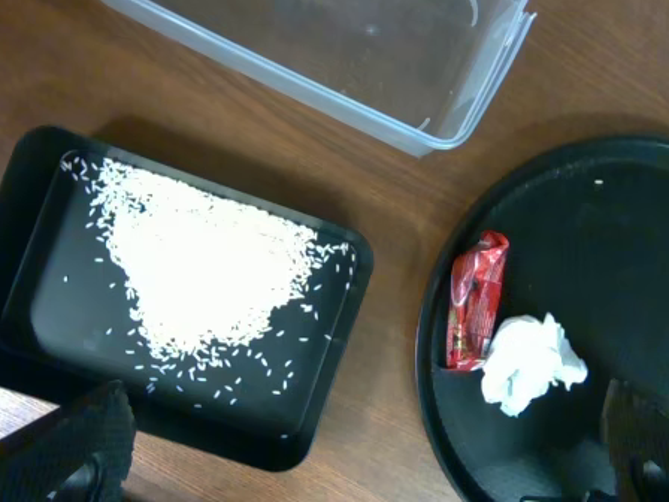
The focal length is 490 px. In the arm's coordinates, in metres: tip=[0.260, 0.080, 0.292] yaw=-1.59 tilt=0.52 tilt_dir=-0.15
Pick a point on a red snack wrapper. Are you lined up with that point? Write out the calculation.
Red snack wrapper: at (478, 265)
Going straight down, the gripper lands at: (341, 295)
Gap right in the picture ~ 0.106 m
Gap up in the picture ~ 0.026 m
Picture right, in the arm's axes = (cos(yaw), sin(yaw)) = (cos(-1.59), sin(-1.59)) = (-0.019, -1.000)
Picture up, in the arm's axes = (-sin(yaw), cos(yaw)) = (1.000, -0.019)
Move = gap right * picture right + gap up * picture up = 0.106 * (-0.019, -1.000) + 0.026 * (1.000, -0.019) = (0.024, -0.106) m
New position = tip + move = (0.260, 0.080) + (0.024, -0.106) = (0.284, -0.026) m
Length of the move = sqrt(0.024**2 + (-0.106)**2) = 0.109 m
Lined up (within 0.02 m)? 0.109 >= 0.02, so no
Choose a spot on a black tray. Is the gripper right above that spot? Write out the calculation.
Black tray: at (27, 342)
Going straight down, the gripper lands at: (341, 295)
Gap right in the picture ~ -0.242 m
Gap up in the picture ~ -0.039 m
Picture right, in the arm's axes = (cos(yaw), sin(yaw)) = (cos(-1.59), sin(-1.59)) = (-0.019, -1.000)
Picture up, in the arm's axes = (-sin(yaw), cos(yaw)) = (1.000, -0.019)
Move = gap right * picture right + gap up * picture up = -0.242 * (-0.019, -1.000) + (-0.039) * (1.000, -0.019) = (-0.034, 0.243) m
New position = tip + move = (0.260, 0.080) + (-0.034, 0.243) = (0.226, 0.323) m
Length of the move = sqrt((-0.034)**2 + 0.243**2) = 0.245 m
Lined up (within 0.02 m)? 0.245 >= 0.02, so no
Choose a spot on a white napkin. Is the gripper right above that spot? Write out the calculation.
White napkin: at (535, 360)
Going straight down, the gripper lands at: (341, 295)
Gap right in the picture ~ 0.149 m
Gap up in the picture ~ -0.047 m
Picture right, in the arm's axes = (cos(yaw), sin(yaw)) = (cos(-1.59), sin(-1.59)) = (-0.019, -1.000)
Picture up, in the arm's axes = (-sin(yaw), cos(yaw)) = (1.000, -0.019)
Move = gap right * picture right + gap up * picture up = 0.149 * (-0.019, -1.000) + (-0.047) * (1.000, -0.019) = (-0.050, -0.148) m
New position = tip + move = (0.260, 0.080) + (-0.050, -0.148) = (0.210, -0.068) m
Length of the move = sqrt((-0.050)**2 + (-0.148)**2) = 0.156 m
Lined up (within 0.02 m)? 0.156 >= 0.02, so no
